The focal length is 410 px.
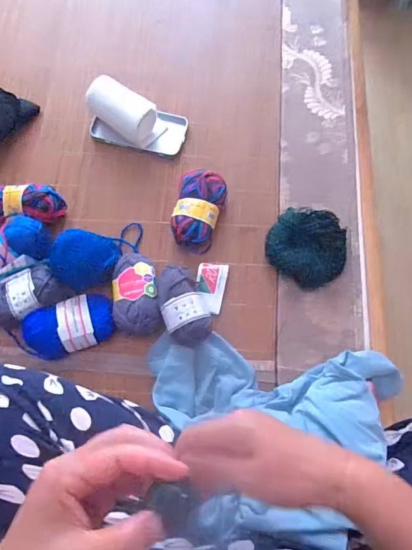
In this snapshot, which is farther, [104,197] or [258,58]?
[258,58]

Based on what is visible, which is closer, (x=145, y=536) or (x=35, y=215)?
(x=145, y=536)

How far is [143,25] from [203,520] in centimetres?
78.5

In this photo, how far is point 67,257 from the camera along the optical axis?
541mm

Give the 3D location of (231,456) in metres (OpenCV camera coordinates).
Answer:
(0.019, 0.130, 0.293)

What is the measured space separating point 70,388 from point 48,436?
56 millimetres

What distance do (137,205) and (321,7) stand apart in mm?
504

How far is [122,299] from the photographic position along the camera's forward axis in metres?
0.535

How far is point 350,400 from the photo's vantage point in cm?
47.0

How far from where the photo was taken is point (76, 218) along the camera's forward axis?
61.2cm

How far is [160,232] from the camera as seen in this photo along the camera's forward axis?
604 mm

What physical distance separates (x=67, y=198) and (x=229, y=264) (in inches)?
10.55

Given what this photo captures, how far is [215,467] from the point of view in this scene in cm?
29.4

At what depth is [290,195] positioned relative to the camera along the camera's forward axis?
0.619 m

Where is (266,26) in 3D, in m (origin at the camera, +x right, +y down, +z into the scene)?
(0.109, -0.445, 0.729)

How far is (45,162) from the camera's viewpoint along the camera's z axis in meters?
0.648

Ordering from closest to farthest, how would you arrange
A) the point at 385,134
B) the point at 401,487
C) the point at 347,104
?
1. the point at 401,487
2. the point at 347,104
3. the point at 385,134

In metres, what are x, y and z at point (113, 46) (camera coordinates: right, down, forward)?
(-0.164, -0.405, 0.724)

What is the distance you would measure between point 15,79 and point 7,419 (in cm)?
59.7

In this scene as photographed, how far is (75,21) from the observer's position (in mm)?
744

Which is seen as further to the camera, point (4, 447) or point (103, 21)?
point (103, 21)

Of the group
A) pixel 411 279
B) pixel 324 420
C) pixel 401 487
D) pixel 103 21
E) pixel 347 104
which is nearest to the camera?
pixel 401 487

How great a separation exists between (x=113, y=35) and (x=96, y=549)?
77.7 cm
